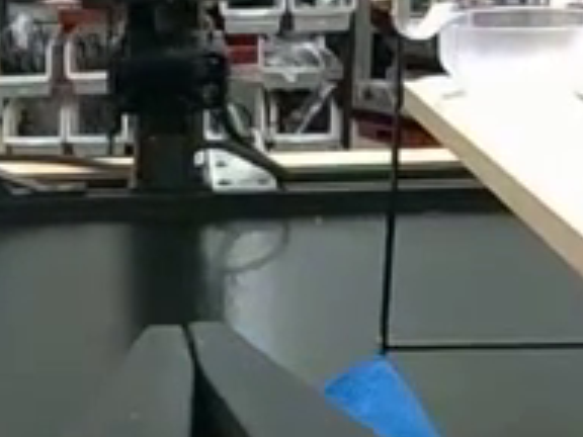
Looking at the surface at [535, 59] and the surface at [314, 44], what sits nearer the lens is the surface at [535, 59].
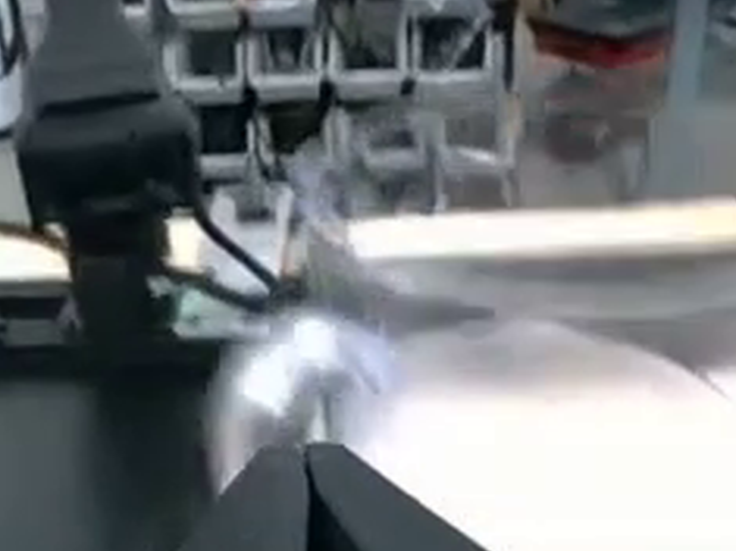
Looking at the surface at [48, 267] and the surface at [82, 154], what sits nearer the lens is the surface at [82, 154].
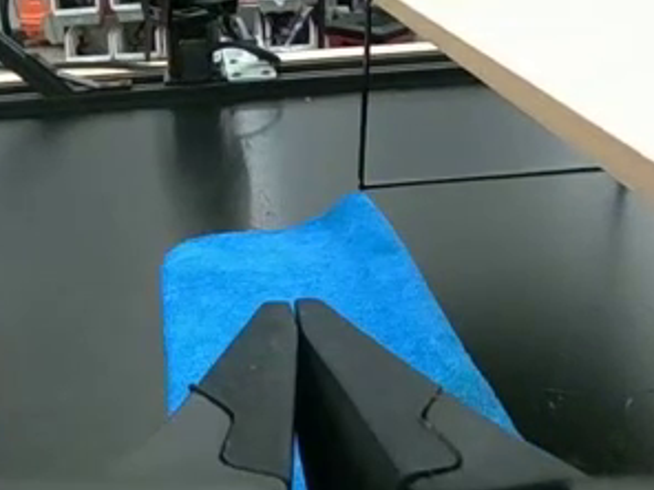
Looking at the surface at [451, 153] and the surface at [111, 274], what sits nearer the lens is the surface at [111, 274].
